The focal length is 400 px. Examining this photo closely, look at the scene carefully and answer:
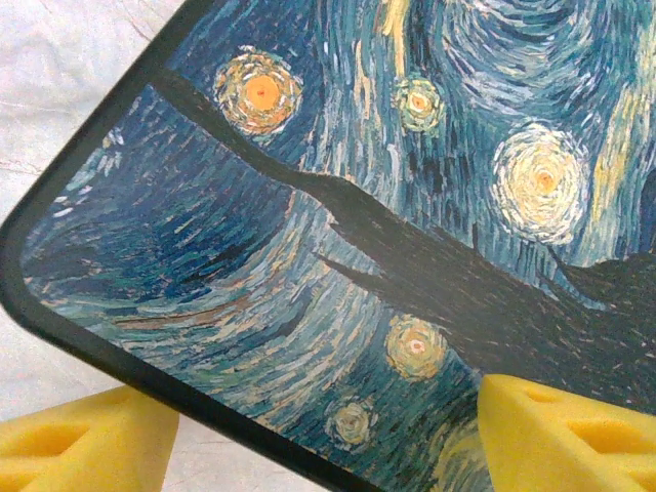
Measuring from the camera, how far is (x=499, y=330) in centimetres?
9.3

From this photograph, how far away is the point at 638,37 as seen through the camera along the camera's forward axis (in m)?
0.107

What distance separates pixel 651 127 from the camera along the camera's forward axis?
4.28 inches

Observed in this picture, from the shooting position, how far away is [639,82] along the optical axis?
10.7 centimetres

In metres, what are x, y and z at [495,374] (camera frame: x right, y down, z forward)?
(0.038, 0.028, 0.088)

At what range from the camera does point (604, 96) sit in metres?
0.103

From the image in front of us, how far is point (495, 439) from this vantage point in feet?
0.275

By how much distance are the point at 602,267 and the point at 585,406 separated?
44 mm

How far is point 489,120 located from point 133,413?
98mm

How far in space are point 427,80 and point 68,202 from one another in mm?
77

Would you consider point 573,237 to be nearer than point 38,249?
No

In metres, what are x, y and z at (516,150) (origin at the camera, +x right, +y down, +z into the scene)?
(0.046, -0.023, 0.096)

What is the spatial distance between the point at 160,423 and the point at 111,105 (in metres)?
0.065

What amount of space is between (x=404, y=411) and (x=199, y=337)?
47 millimetres

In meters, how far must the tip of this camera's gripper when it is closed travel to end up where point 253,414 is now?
0.019

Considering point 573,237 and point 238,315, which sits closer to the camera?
point 238,315

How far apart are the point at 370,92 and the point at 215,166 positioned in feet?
0.120

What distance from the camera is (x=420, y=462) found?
90 millimetres

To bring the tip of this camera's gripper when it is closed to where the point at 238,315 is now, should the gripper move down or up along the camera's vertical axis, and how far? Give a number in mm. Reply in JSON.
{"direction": "up", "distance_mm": 22}

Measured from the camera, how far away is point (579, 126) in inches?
3.98

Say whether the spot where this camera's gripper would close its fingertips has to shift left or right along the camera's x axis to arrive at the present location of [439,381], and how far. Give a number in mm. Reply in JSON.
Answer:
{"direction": "right", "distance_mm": 25}

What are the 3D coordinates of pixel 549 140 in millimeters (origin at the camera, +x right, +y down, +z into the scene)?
(56, -26, 99)

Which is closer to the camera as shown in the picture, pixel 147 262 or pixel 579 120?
pixel 147 262

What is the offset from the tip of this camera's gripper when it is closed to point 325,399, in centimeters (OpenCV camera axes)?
(0.0, -0.4, -0.9)

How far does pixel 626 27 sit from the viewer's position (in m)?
0.106
